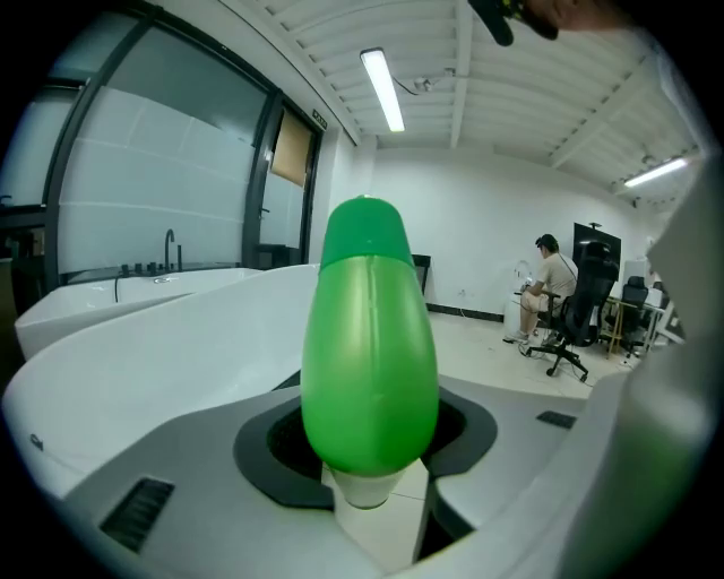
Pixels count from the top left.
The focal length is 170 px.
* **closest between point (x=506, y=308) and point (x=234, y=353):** point (x=234, y=353)
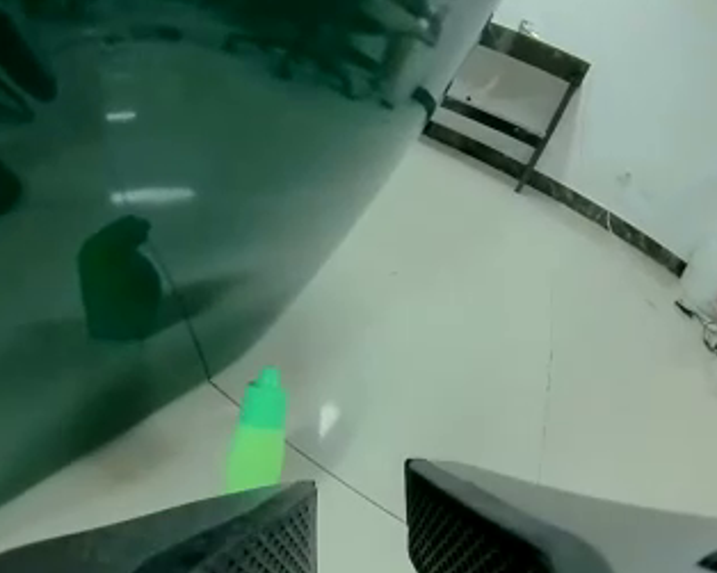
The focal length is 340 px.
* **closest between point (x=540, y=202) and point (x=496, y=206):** point (x=496, y=206)
